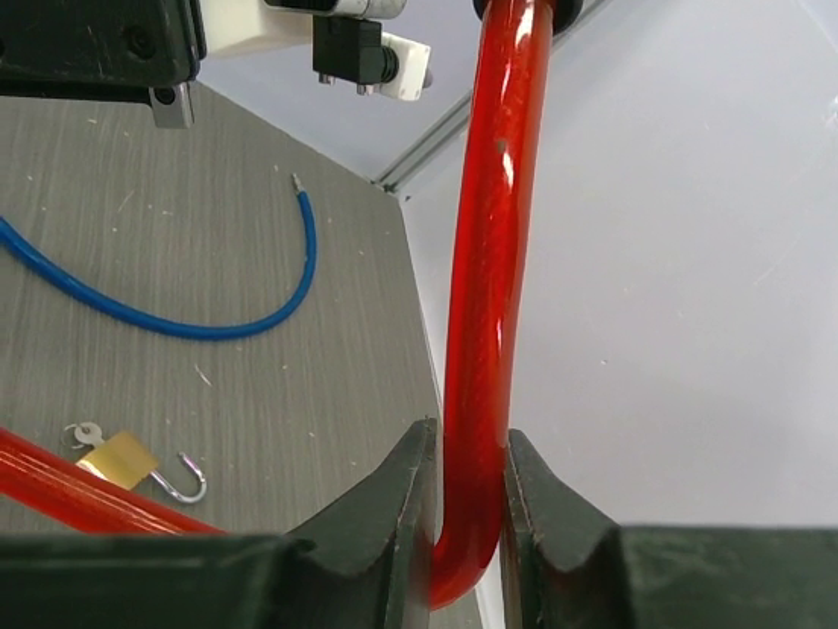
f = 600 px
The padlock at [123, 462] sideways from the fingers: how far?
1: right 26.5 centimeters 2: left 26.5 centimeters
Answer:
2: left 26.5 centimeters
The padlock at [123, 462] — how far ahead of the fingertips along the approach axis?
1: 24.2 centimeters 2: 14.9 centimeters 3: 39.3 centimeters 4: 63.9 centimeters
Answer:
2: 14.9 centimeters
